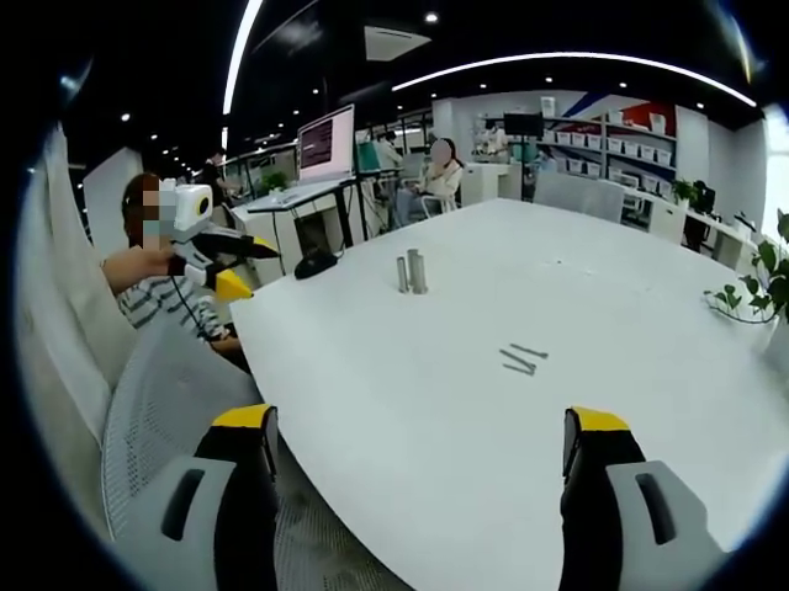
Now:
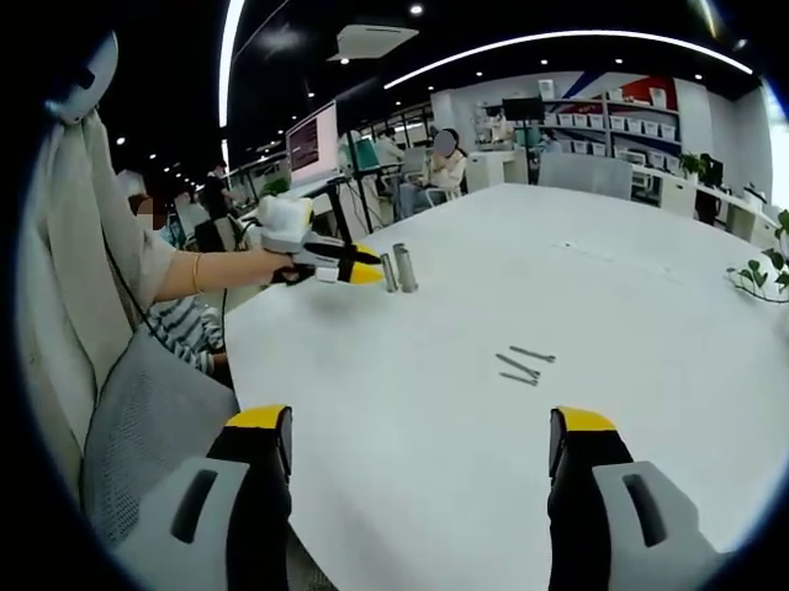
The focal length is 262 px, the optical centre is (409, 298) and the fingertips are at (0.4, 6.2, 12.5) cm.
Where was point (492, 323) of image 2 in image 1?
[493, 322]
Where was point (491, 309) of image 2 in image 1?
[493, 312]
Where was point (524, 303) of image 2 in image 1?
[521, 309]
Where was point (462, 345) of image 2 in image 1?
[470, 341]
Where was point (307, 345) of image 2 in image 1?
[325, 335]
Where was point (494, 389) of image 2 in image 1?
[497, 380]
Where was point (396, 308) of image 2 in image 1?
[407, 306]
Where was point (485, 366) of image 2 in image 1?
[488, 360]
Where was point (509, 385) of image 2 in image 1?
[510, 375]
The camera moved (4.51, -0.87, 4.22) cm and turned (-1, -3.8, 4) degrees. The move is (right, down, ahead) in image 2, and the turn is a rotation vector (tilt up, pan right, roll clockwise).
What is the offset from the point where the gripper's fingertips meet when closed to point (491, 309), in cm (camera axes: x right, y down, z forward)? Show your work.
Same point in image 1: (493, 312)
Lens distortion: small
Without the rotation = (493, 312) rotated by (1, 3.8, -4) degrees = (513, 301)
Disparity in x = 513 - 491 = 22 px
Pixels from centre = 513 - 409 = 104 px
Depth = (focal length * move right - pixels from centre * move ahead) / disparity = (262 * 4.51 - 104 * 4.22) / 22 = (1181.62 - 438.88) / 22 = 742.74 / 22 = 33.8 cm
Right of the camera ~ 10.9 cm
Down from the camera ~ 1.5 cm
Offset = (right, down, depth) - fingertips = (10.9, 1.5, 33.8) - (0.4, 6.2, 12.5) = (10.5, -4.7, 21.3) cm
Between the fingers? no
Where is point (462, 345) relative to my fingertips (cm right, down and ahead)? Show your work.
Same point in image 1: (470, 341)
Lens distortion: small
Without the rotation = (470, 341) rotated by (1, 3.8, -4) degrees = (491, 332)
Disparity in x = 491 - 462 = 29 px
Pixels from centre = 491 - 409 = 82 px
Depth = (focal length * move right - pixels from centre * move ahead) / disparity = (262 * 4.51 - 82 * 4.22) / 29 = (1181.62 - 346.04) / 29 = 835.58 / 29 = 28.8 cm
Right of the camera ~ 6.0 cm
Down from the camera ~ 5.3 cm
Offset = (right, down, depth) - fingertips = (6.0, 5.3, 28.8) - (0.4, 6.2, 12.5) = (5.6, -0.9, 16.3) cm
Between the fingers? no
